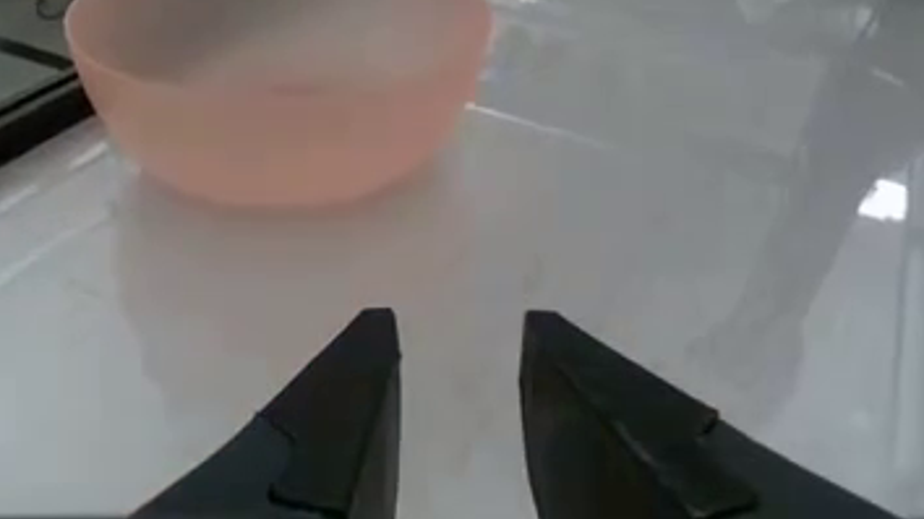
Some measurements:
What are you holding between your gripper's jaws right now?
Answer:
Nothing
What distance along the pointing axis separates the jaws from the pink bowl located at (280, 66)? In cm, please. Answer in JSON.
Answer:
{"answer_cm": 33}
How far left/right must the TCP travel to sit in line with the pink bowl located at (280, 66)? In cm, please. Answer in JSON. Use signs: + is left.
Answer:
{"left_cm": 7}
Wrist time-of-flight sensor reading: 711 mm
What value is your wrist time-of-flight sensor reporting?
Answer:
711 mm
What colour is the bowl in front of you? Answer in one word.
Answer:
Pink
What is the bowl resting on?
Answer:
The bowl is resting on a shiny, pale surface.
